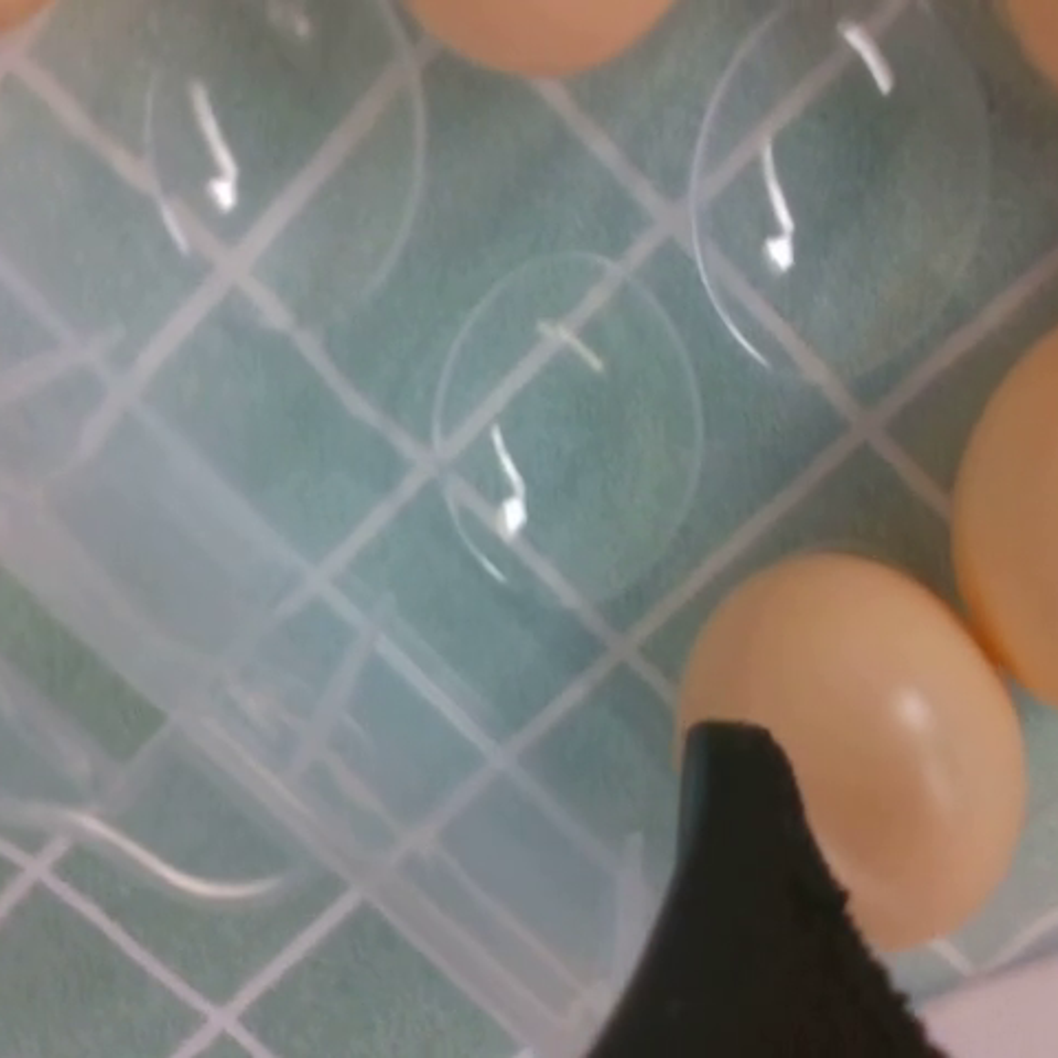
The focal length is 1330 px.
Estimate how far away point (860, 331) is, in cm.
18.5
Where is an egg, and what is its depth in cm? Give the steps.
Position in the image: (832, 651)
Opposite edges: (743, 585), (1000, 879)
Apparent size = sqrt((1000 - 743)^2 + (879 - 585)^2) = 390 px
Real size: about 4.7 cm
Depth = focal length * real size / apparent size = 1330 * 4.7 / 390 = 16.0 cm
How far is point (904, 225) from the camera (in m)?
0.181
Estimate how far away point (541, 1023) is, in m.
0.220
